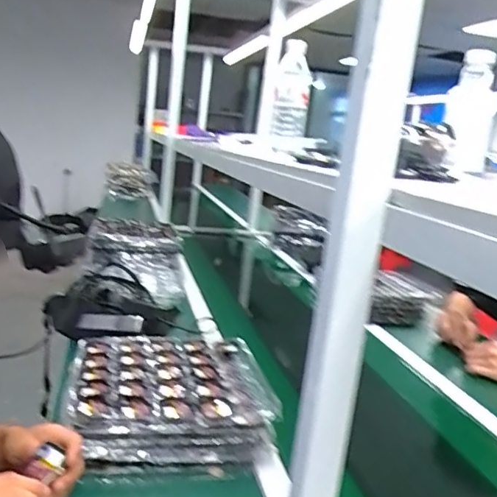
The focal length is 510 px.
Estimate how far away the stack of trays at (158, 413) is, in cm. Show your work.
Endpoints: (61, 409), (279, 400)
True size ≈ 34.8 cm
Apparent size = √((279 - 61)² + (409 - 400)²) = 218 px
Depth = focal length × true size / apparent size = 510 × 34.8 / 218 = 81.4 cm
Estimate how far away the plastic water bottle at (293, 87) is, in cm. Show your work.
Endpoints: (299, 39), (286, 136)
True size ≈ 20.4 cm
Apparent size = √((299 - 286)² + (136 - 39)²) = 98 px
Depth = focal length × true size / apparent size = 510 × 20.4 / 98 = 106.2 cm
